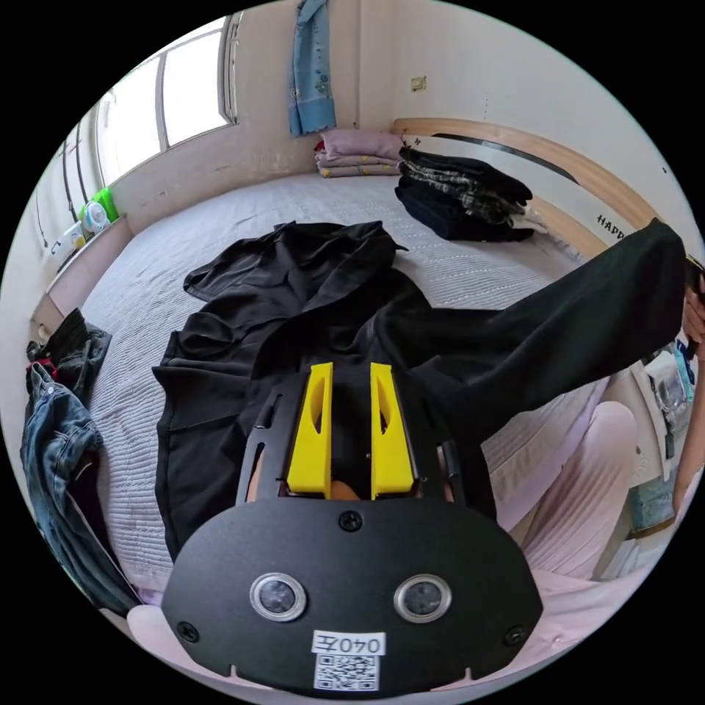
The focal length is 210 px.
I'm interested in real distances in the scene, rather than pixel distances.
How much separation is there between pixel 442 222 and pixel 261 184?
178.1cm

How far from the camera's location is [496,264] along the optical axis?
529 millimetres

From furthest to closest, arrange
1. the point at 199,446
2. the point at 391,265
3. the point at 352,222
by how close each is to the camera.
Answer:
the point at 352,222, the point at 391,265, the point at 199,446

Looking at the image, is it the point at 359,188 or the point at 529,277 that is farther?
the point at 359,188

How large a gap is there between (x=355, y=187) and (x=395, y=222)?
699 millimetres

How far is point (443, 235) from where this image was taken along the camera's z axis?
0.609 meters

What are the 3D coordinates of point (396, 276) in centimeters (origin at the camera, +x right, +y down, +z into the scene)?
(8.4, -17.4, 41.1)

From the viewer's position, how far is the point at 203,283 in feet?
1.492

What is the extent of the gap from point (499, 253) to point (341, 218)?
60.9 centimetres

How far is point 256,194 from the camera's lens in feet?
3.631

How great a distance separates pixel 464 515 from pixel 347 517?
0.112ft

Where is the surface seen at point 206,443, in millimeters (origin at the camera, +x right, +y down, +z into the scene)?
(-206, 116, 224)

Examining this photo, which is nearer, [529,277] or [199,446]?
[199,446]

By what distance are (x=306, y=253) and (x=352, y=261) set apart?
0.560 ft

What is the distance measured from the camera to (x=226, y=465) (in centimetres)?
21.0

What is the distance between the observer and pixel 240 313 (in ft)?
1.199

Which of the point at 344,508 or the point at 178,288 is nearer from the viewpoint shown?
the point at 344,508

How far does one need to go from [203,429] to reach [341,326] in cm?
26.3

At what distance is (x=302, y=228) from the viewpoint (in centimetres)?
50.0

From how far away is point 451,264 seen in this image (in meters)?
0.501

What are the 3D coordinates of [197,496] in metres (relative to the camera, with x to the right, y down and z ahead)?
(-0.208, 0.179, 0.182)

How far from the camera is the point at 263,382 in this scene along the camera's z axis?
277 mm

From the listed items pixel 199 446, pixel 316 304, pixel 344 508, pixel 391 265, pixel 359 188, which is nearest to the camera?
pixel 344 508
